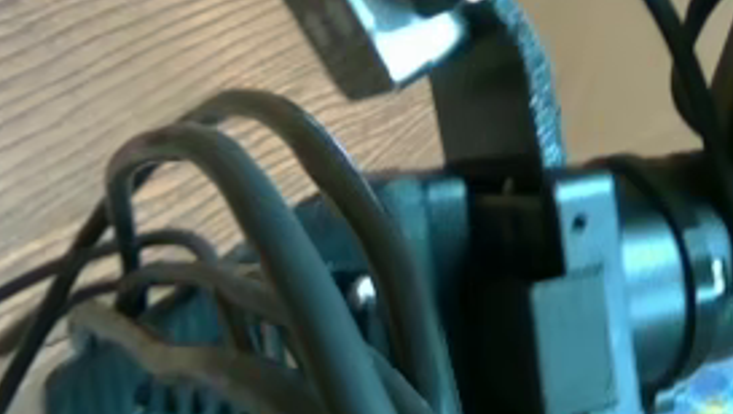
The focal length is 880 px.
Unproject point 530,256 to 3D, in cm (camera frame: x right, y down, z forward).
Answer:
(3.2, 1.0, 16.6)

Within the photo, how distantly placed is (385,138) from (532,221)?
0.582 metres

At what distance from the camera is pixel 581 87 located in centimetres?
90.9

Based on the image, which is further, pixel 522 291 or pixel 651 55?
pixel 651 55

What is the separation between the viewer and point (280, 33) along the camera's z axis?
69.0 centimetres

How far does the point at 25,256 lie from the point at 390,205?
315 mm

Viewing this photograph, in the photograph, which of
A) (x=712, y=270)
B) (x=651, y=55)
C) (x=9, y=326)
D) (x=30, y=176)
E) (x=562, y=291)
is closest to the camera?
(x=562, y=291)

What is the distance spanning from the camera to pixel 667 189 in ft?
0.645

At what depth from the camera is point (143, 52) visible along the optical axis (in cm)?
56.4

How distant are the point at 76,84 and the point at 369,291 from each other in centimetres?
39.6

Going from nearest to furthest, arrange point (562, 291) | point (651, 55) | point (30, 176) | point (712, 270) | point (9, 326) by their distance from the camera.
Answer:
1. point (562, 291)
2. point (712, 270)
3. point (9, 326)
4. point (30, 176)
5. point (651, 55)

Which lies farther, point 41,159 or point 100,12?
point 100,12

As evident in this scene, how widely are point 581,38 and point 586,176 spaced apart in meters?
0.769

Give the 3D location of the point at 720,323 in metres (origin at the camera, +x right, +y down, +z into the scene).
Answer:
(0.084, 0.028, 0.197)

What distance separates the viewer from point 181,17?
60.6cm

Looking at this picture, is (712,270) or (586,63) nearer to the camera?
(712,270)

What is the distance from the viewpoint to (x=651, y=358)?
192mm

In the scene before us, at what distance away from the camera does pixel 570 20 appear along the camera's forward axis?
0.886 m

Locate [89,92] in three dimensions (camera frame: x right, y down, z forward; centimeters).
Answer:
(-15.4, -6.5, 51.7)

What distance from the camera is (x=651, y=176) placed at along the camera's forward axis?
0.198 metres

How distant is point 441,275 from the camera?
0.582 feet

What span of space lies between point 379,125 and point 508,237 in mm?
578

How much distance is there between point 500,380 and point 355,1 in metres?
0.083
